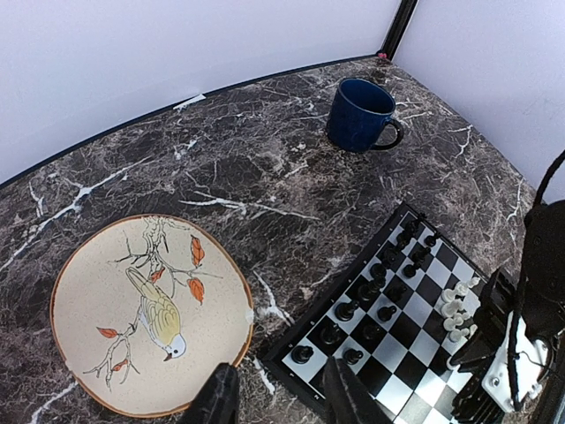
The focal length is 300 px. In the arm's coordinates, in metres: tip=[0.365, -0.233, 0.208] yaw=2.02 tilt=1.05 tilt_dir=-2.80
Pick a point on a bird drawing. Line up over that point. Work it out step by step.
Bird drawing: at (160, 317)
Where the gripper would land: (243, 391)
Error right in the image ≈ -0.084 m
Error up in the image ≈ 0.064 m
Image right, in the arm's axes = (cos(yaw), sin(yaw)) = (cos(2.02), sin(2.02)) = (-0.434, 0.901)
Image up, in the arm's axes = (-sin(yaw), cos(yaw)) = (-0.901, -0.434)
Move = error right · image right + error up · image up = -0.084 · (-0.434, 0.901) + 0.064 · (-0.901, -0.434) = (-0.021, -0.103) m
Target = tip + move = (0.365, -0.233) + (-0.021, -0.103) = (0.344, -0.336) m
Length of the move = √((-0.021)² + (-0.103)²) = 0.105 m
Lined up before the move (within 0.02 m)? 0.105 ≥ 0.02, so no
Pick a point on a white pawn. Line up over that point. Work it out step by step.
White pawn: at (450, 308)
Where the gripper would land: (243, 391)
Error right in the image ≈ 0.230 m
Error up in the image ≈ 0.071 m
Image right, in the arm's axes = (cos(yaw), sin(yaw)) = (cos(2.02), sin(2.02)) = (-0.434, 0.901)
Image up, in the arm's axes = (-sin(yaw), cos(yaw)) = (-0.901, -0.434)
Move = error right · image right + error up · image up = 0.230 · (-0.434, 0.901) + 0.071 · (-0.901, -0.434) = (-0.164, 0.176) m
Target = tip + move = (0.365, -0.233) + (-0.164, 0.176) = (0.201, -0.057) m
Length of the move = √((-0.164)² + 0.176²) = 0.241 m
Lined up before the move (within 0.02 m)? 0.241 ≥ 0.02, so no
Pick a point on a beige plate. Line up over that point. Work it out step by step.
Beige plate: at (150, 293)
Where the gripper would land: (243, 391)
Error right in the image ≈ -0.097 m
Error up in the image ≈ 0.087 m
Image right, in the arm's axes = (cos(yaw), sin(yaw)) = (cos(2.02), sin(2.02)) = (-0.434, 0.901)
Image up, in the arm's axes = (-sin(yaw), cos(yaw)) = (-0.901, -0.434)
Move = error right · image right + error up · image up = -0.097 · (-0.434, 0.901) + 0.087 · (-0.901, -0.434) = (-0.036, -0.125) m
Target = tip + move = (0.365, -0.233) + (-0.036, -0.125) = (0.329, -0.358) m
Length of the move = √((-0.036)² + (-0.125)²) = 0.130 m
Lined up before the move (within 0.02 m)? 0.130 ≥ 0.02, so no
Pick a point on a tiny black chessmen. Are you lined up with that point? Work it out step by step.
Tiny black chessmen: at (377, 320)
Where the gripper would land: (243, 391)
Error right in the image ≈ 0.136 m
Error up in the image ≈ 0.068 m
Image right, in the arm's axes = (cos(yaw), sin(yaw)) = (cos(2.02), sin(2.02)) = (-0.434, 0.901)
Image up, in the arm's axes = (-sin(yaw), cos(yaw)) = (-0.901, -0.434)
Move = error right · image right + error up · image up = 0.136 · (-0.434, 0.901) + 0.068 · (-0.901, -0.434) = (-0.120, 0.093) m
Target = tip + move = (0.365, -0.233) + (-0.120, 0.093) = (0.245, -0.140) m
Length of the move = √((-0.120)² + 0.093²) = 0.152 m
Lined up (within 0.02 m)? 0.152 ≥ 0.02, so no
